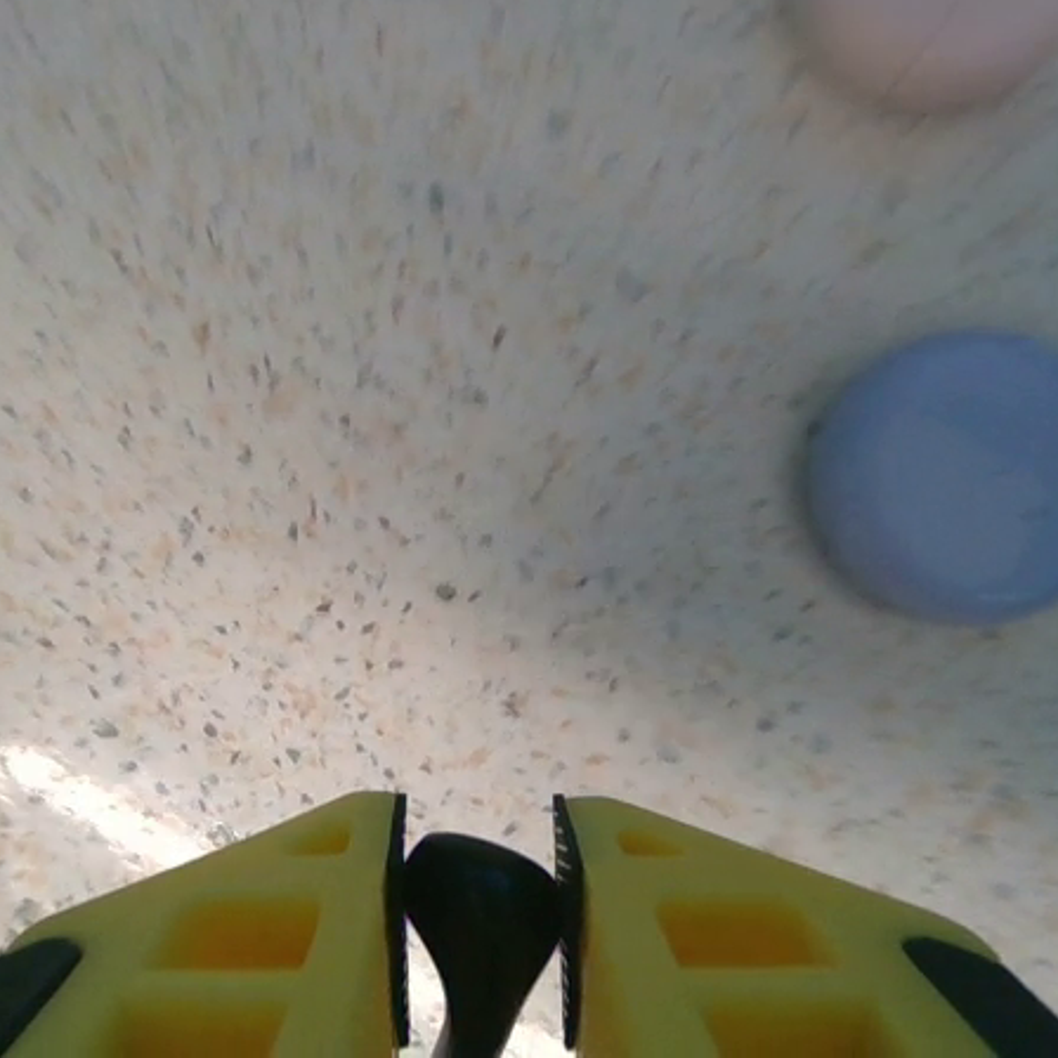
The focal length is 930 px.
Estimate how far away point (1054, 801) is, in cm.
16.2
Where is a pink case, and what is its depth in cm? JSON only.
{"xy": [941, 8], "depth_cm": 15.2}
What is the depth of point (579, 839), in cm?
7.8
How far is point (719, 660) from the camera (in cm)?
16.8
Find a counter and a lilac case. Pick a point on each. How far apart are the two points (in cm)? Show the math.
Counter: pixel (185, 397), depth: about 17.8 cm
Lilac case: pixel (964, 504), depth: about 14.6 cm
Offset in the image plane: about 13.5 cm
Depth offset = 17.8 - 14.6 = 3.2 cm
Total distance = sqrt(offset in the image plane^2 + depth offset^2) = sqrt(13.5^2 + 3.2^2) = 13.9 cm
